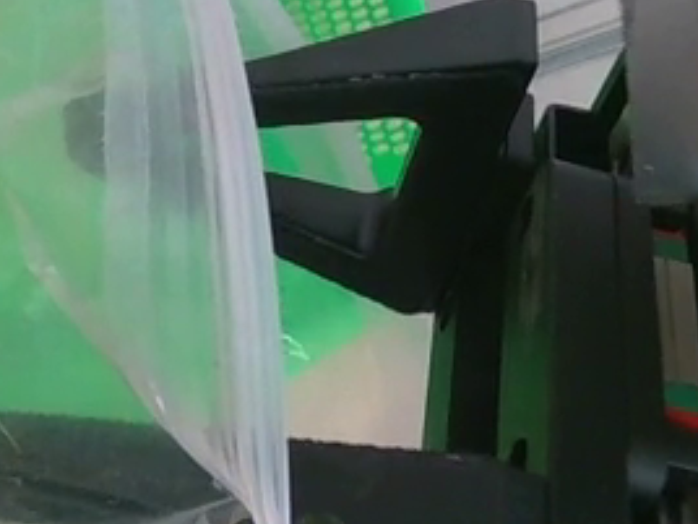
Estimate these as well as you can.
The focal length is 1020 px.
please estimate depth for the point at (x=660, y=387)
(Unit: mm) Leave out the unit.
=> 123
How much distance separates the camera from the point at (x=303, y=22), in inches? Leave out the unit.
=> 23.3
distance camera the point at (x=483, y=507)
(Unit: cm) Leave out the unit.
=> 11.6
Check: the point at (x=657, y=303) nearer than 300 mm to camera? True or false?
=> true
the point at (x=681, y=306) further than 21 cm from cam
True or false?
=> false
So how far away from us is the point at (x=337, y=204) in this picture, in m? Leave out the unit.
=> 0.191
